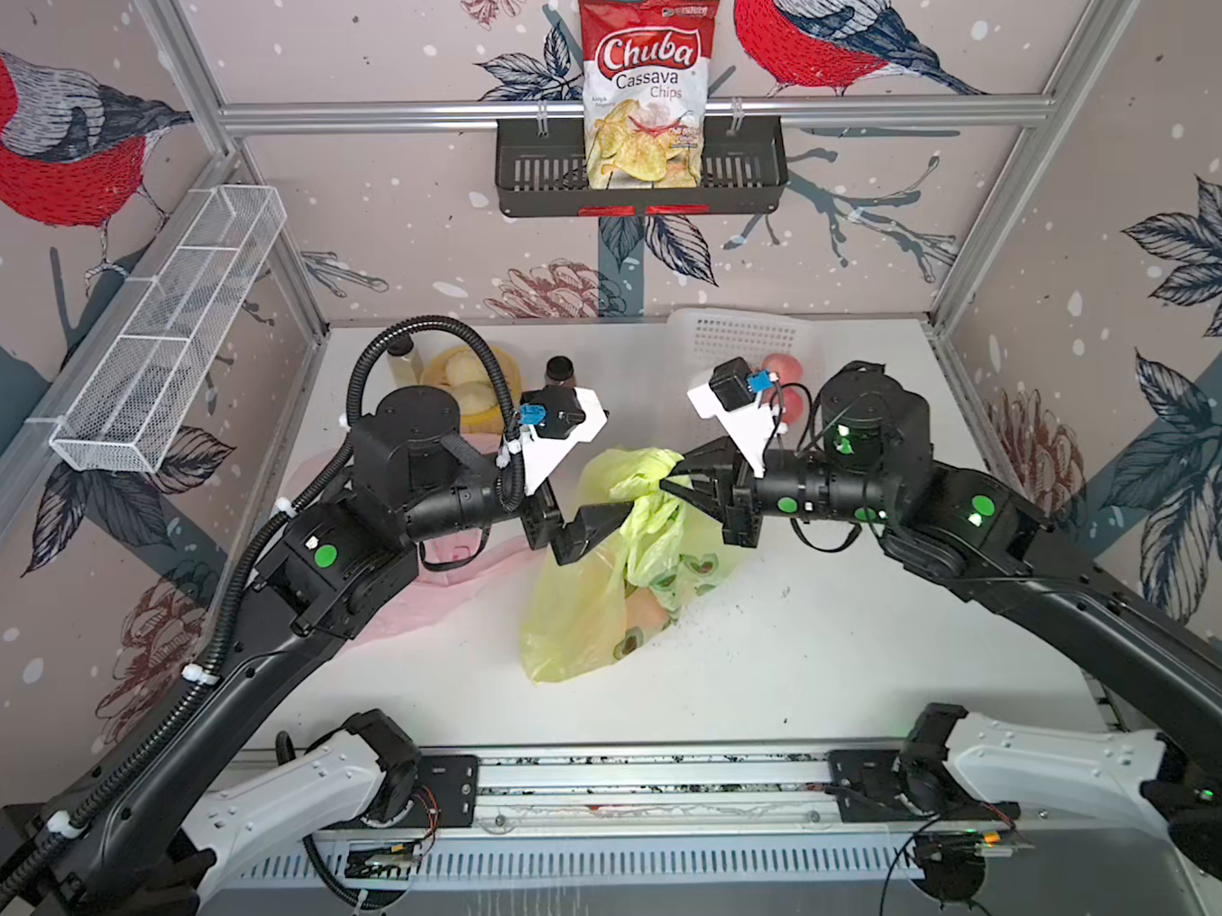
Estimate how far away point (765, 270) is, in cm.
122.1
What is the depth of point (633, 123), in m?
0.870
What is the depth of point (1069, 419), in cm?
97.1
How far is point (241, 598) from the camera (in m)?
0.431
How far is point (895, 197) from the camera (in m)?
1.116
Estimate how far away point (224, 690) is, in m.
0.408
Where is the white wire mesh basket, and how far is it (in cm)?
(169, 325), 80.1 cm
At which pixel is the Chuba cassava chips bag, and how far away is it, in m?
(645, 120), 0.871 m
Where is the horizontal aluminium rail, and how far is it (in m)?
(884, 107), 0.964 m
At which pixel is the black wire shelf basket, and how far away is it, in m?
(542, 167), 0.958 m
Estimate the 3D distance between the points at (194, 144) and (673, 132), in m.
0.682
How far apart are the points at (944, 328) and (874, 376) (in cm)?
91.3
